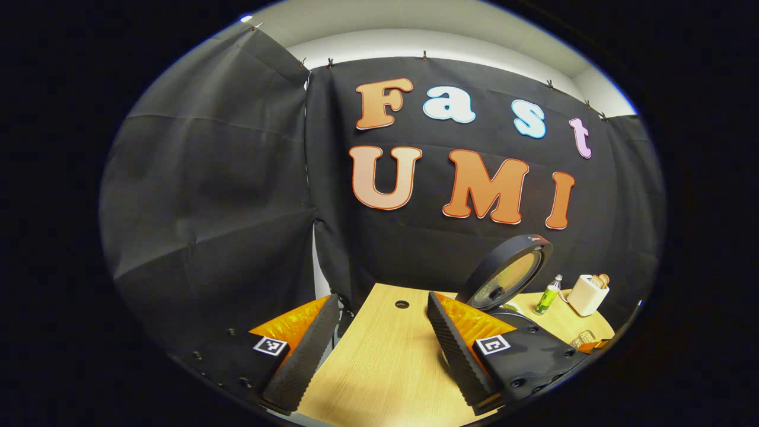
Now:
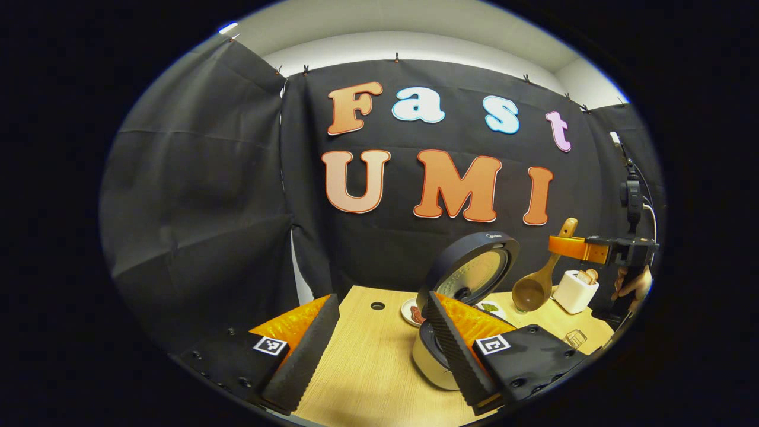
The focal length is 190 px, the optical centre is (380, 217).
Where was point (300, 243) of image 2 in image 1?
[322, 238]
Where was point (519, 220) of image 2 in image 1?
[541, 224]
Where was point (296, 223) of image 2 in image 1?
[318, 217]
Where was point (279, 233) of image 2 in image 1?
[301, 227]
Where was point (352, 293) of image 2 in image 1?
[375, 291]
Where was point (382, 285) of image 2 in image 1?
[404, 283]
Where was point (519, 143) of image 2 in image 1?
[545, 147]
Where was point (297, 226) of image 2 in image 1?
[320, 220]
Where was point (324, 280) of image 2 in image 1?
[344, 277]
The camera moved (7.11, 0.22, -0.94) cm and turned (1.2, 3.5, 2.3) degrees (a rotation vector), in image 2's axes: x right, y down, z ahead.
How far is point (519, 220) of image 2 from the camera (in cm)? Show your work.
Match in image 1: (541, 224)
Lens distortion: too large to triangulate
Depth ≈ 68.3 cm
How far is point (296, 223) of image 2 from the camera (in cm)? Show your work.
Match in image 1: (318, 217)
Lens distortion: small
Without the rotation = (318, 217) rotated by (-1.2, -3.5, -2.3) degrees = (305, 224)
Parallax in x = 305 - 296 = 9 px, too small to triangulate
Depth ≈ 93.2 cm
